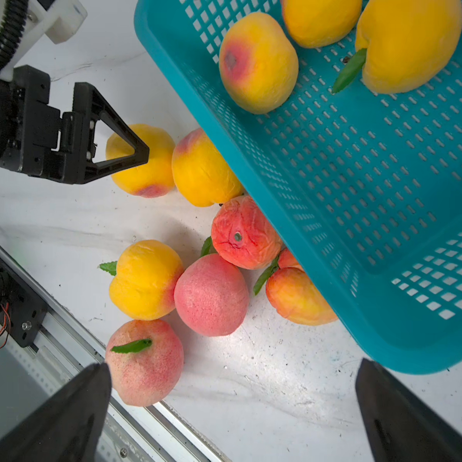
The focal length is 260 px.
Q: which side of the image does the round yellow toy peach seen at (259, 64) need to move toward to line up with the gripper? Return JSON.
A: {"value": "left"}
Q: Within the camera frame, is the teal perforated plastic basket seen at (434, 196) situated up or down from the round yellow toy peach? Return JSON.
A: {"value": "down"}
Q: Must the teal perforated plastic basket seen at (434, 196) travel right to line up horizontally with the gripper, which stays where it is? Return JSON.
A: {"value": false}
